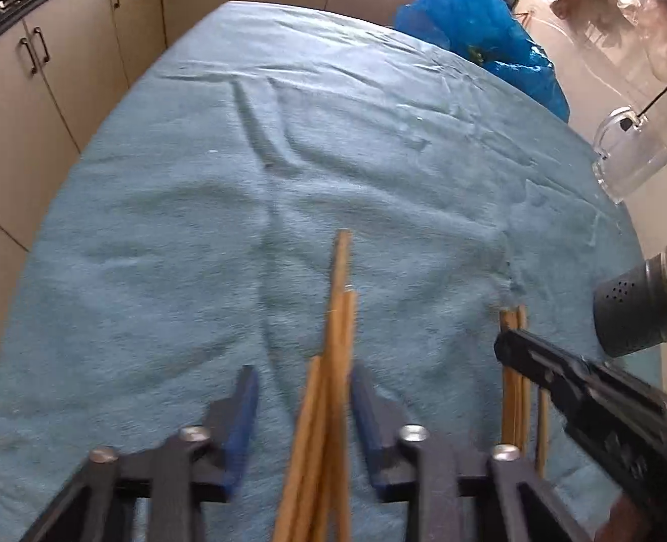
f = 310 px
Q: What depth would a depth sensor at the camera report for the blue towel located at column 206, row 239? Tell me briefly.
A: 15.0 cm from the camera.
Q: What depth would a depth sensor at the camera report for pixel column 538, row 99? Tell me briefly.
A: 42.0 cm from the camera.
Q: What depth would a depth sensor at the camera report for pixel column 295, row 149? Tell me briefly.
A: 19.0 cm from the camera.
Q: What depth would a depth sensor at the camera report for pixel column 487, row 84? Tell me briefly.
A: 33.1 cm from the camera.
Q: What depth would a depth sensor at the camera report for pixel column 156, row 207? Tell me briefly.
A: 15.0 cm from the camera.
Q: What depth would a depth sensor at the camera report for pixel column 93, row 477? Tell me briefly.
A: 4.6 cm from the camera.
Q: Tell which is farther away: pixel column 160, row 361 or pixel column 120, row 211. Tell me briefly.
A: Farther: pixel column 120, row 211
